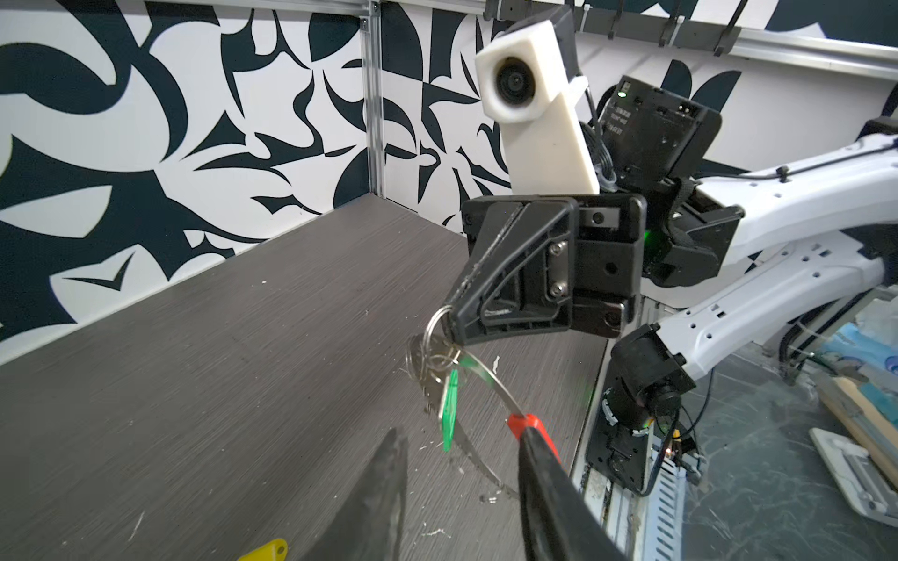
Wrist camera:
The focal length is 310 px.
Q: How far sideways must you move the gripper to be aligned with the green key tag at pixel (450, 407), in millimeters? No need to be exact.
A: Best guess: 3 millimeters left.
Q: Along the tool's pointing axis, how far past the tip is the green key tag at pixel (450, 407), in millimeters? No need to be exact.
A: I'd say 35 millimeters.
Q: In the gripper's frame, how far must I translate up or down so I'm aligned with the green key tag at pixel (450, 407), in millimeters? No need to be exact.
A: Move the gripper 24 millimeters down.
